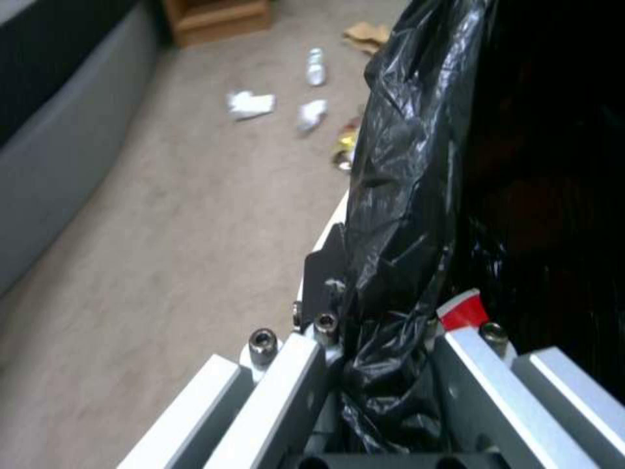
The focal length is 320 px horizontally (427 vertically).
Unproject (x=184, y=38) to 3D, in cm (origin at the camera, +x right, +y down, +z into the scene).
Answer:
(-53.1, -62.2, 130.4)

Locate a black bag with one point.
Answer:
[404, 196]

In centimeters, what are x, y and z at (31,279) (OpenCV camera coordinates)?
(-59.7, 6.2, 66.9)

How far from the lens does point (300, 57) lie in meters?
1.097

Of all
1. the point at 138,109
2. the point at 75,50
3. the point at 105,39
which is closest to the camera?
the point at 75,50

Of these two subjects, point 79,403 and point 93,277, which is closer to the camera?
point 79,403

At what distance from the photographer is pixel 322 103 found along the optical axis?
87.6 cm

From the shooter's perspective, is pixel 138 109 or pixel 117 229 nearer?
pixel 117 229

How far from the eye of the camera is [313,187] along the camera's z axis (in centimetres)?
70.7

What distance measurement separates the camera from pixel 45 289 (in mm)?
646

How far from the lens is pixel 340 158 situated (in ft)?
2.459

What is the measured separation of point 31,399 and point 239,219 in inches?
16.16

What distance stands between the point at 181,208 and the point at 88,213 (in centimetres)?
25.2

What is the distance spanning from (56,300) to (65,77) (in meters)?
0.423

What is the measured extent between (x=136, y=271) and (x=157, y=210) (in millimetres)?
145

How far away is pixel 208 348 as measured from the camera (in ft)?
1.707

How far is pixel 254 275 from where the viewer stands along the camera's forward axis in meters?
0.592

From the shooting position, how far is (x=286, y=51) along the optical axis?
45.01 inches
